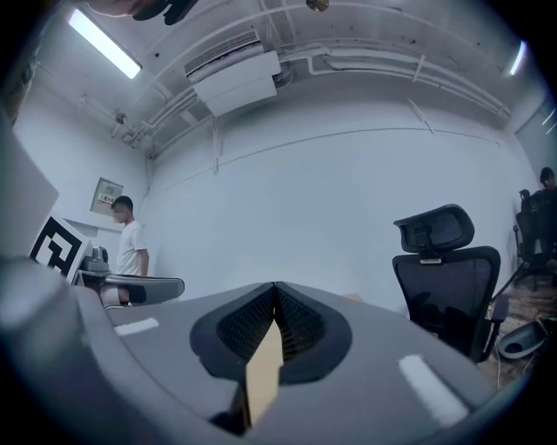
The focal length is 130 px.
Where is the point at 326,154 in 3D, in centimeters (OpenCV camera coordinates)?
(44.9, -58.8, 108.6)

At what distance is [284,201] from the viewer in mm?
1085

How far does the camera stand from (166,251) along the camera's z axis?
1360 mm

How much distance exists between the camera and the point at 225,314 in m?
0.057

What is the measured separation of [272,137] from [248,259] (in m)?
1.252

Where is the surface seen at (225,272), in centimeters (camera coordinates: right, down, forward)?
(-45.4, 47.5, 107.6)

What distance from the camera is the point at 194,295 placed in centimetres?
111.3

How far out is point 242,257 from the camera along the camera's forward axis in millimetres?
1064

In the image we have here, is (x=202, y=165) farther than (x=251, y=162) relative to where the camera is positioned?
Yes

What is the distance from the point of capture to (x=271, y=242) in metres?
1.030

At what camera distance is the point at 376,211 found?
867 millimetres

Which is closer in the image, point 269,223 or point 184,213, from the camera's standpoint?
point 269,223

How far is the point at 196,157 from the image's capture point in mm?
1543

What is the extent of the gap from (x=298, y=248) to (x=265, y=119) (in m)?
1.549

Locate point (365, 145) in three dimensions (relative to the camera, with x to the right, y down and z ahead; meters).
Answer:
(0.821, -0.687, 1.006)

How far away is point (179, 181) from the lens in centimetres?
154.0

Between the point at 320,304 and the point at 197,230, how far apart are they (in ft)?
4.878

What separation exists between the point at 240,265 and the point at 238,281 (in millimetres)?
135

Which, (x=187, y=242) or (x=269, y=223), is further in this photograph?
(x=187, y=242)

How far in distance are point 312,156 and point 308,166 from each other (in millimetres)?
121

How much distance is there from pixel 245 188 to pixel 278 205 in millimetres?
385
